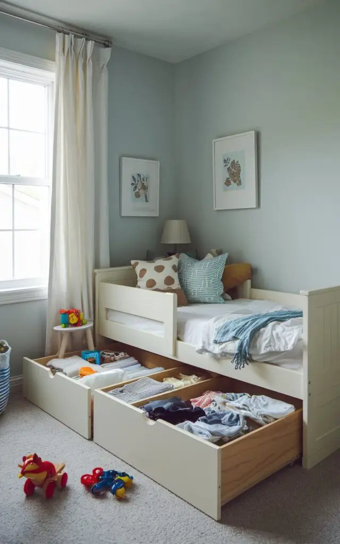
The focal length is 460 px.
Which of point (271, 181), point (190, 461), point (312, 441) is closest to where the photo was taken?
point (190, 461)

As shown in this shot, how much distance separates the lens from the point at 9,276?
10.2 feet

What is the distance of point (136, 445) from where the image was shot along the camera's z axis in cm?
203

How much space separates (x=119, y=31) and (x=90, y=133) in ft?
2.45

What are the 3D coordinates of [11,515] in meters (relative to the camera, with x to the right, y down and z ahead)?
(-0.60, 0.92, 1.73)

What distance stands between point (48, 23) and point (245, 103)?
1.44 meters

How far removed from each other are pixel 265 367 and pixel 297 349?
0.60ft

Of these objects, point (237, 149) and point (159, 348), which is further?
point (237, 149)

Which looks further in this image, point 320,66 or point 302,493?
point 320,66

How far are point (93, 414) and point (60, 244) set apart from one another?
50.0 inches

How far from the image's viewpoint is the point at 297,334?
81.0 inches

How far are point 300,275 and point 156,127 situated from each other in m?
1.71

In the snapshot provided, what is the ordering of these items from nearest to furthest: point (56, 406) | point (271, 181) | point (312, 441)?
1. point (312, 441)
2. point (56, 406)
3. point (271, 181)

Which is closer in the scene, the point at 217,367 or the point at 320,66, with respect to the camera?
the point at 217,367

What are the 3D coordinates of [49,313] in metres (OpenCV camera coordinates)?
(-0.81, 0.28, 3.09)

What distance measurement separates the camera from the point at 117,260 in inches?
140

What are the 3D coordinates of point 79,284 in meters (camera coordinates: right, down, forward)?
(-0.63, 0.09, 3.19)

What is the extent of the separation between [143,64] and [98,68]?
489 mm

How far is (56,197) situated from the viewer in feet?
10.2

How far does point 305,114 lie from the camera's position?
2.95 meters

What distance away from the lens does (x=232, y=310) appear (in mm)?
2805

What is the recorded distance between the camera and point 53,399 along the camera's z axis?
2600mm

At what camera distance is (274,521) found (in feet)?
5.56
